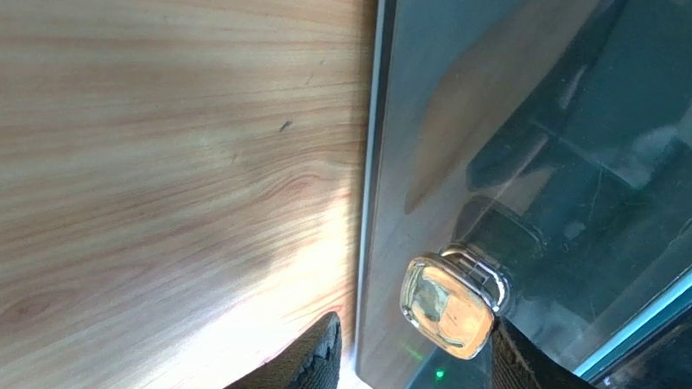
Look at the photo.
Query: The faceted metal knob near <453, 284> — how wide is it in reality (cm)?
Result: Around 2.6 centimetres.
Query: Depth to the faceted metal knob near <453, 284>, please. [cm]
Result: Around 14.1 centimetres.
